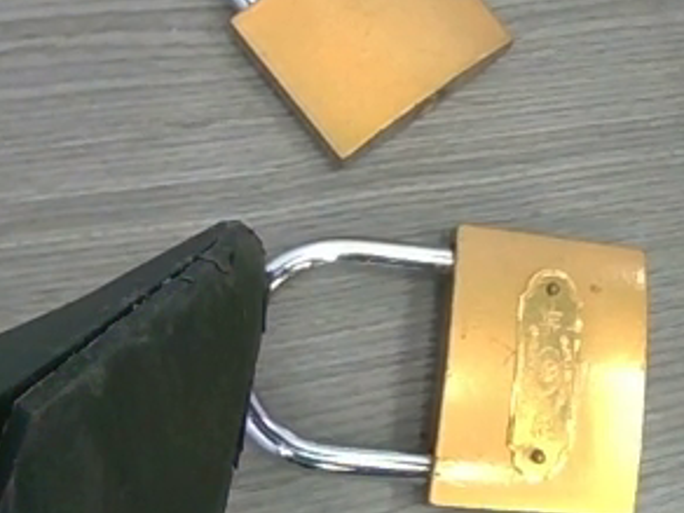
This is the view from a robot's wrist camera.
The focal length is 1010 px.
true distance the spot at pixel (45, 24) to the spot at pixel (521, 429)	15.0cm
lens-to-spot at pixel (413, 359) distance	25.6cm
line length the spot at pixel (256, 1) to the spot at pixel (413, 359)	9.6cm
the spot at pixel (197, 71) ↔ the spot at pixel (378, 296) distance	7.2cm
